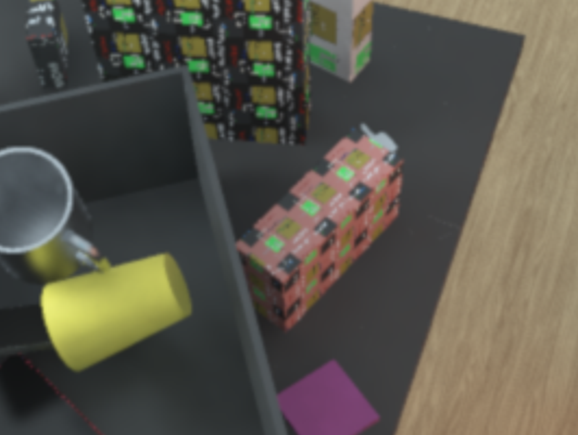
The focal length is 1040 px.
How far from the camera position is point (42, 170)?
86.8 centimetres

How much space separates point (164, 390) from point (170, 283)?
0.145 metres

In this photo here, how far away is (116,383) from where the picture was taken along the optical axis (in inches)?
37.89

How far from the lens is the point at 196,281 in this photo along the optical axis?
102.2cm

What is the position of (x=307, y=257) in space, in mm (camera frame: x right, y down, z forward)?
(16, 36, 927)

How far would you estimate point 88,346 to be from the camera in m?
0.861

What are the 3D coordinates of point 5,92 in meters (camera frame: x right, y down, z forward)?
(-0.325, -0.144, 1.171)

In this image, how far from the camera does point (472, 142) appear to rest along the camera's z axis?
111.3 centimetres

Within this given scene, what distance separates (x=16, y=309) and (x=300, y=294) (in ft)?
0.878

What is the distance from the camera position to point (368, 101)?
114.8cm

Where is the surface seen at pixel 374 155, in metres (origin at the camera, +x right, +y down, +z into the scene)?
(0.080, -0.058, 0.987)

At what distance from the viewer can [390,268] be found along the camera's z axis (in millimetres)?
1029

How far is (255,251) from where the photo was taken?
931 mm

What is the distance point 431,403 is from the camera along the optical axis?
1.824 m
